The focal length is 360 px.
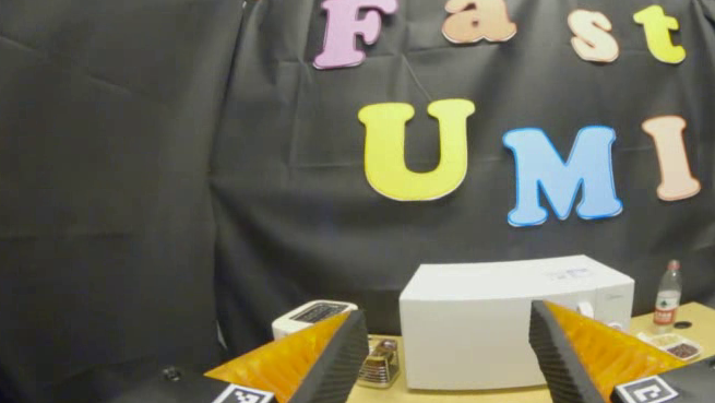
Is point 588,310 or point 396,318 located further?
point 396,318

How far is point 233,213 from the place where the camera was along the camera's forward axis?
1072 mm

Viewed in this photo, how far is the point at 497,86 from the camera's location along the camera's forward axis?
3.166ft

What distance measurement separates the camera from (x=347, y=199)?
101.4 centimetres

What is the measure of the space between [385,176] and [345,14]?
73.0cm

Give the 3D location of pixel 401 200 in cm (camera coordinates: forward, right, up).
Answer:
(98.7, 12.3, 0.3)

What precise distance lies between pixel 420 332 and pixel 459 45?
98.4 cm

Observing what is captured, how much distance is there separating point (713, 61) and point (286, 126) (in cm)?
165.2

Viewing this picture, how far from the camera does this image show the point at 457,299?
0.577m

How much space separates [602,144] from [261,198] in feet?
3.511

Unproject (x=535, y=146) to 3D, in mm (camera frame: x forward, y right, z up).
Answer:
(913, 518, 174)

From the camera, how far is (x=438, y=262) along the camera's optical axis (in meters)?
0.958

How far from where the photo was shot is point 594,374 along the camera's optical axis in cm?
7.4

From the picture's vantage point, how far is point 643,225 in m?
0.799

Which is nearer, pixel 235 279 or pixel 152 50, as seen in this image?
pixel 152 50

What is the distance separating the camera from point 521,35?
37.65 inches

